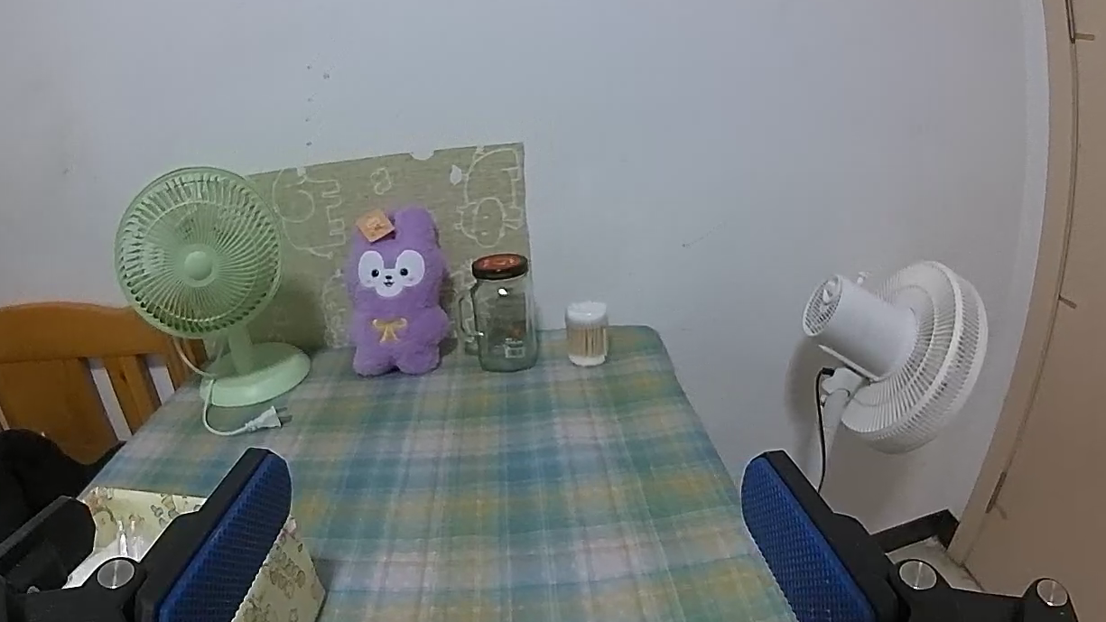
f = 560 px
Please tell me how long the purple plush bear at 395,277 is. Round it. Spell it out.
Answer:
twenty-two centimetres
To grasp the purple plush bear at 395,277, what opening width is needed? Round it. Spell it out.
Answer:
twelve centimetres
The green desk fan at 195,253 — depth? Round it. Spell it out.
Answer:
fifty-seven centimetres
Q: distance between the white fan at 907,338 and the green desk fan at 195,253? Round it. Spell it out.
Answer:
ninety-two centimetres
How far away from the viewer does the purple plush bear at 395,277 sit? Round it. Spell it out.
Answer:
seventy-two centimetres
